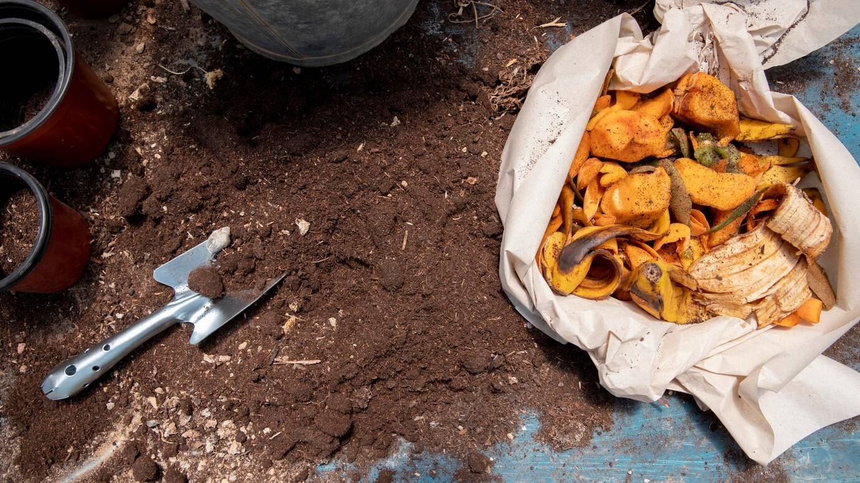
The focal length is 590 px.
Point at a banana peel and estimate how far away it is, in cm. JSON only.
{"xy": [746, 265], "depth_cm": 55.6}
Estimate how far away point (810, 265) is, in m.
0.568
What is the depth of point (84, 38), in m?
0.603
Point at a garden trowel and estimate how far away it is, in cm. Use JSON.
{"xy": [157, 320], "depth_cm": 54.8}
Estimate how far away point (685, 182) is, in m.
0.568
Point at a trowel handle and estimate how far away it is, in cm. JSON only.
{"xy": [104, 355], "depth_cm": 54.2}
